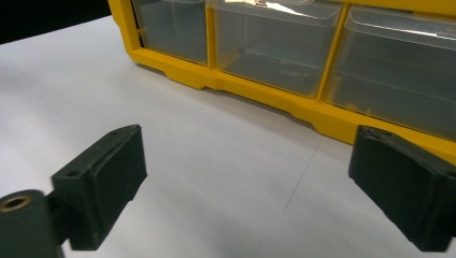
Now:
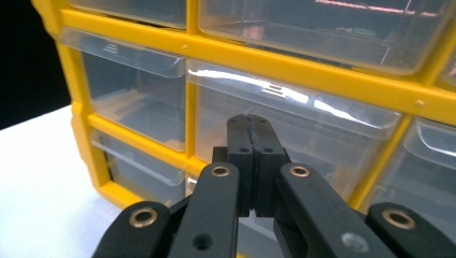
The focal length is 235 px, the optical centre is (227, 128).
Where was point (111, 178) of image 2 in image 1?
[141, 45]
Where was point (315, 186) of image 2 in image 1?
on the gripper
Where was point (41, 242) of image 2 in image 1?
[88, 87]
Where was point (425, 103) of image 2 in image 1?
out of view
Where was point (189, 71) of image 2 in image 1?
out of view
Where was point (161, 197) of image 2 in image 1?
[186, 43]
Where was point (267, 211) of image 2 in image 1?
out of view
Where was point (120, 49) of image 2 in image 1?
out of view
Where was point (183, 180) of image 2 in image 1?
[203, 0]
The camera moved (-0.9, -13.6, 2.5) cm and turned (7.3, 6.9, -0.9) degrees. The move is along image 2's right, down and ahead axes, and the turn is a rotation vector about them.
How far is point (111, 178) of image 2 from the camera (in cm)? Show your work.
In image 1: (141, 45)
Lens distortion: small
Without the rotation = (141, 45) rotated by (-7.3, -6.9, 0.9) degrees = (112, 72)
Parallax in y = 72 - 178 = -106 px
Pixels from centre = 72 - 128 = -56 px
Depth = (focal length * move down - pixels from centre * move ahead) / parallax = (235 * (-13.6) - (-56) * 2.5) / (-106) = (-3196 - (-140)) / (-106) = -3056 / (-106) = 28.8 cm
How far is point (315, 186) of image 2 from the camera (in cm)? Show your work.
In image 1: it moves with the camera, so can't triangulate
Estimated depth ≈ 6.7 cm
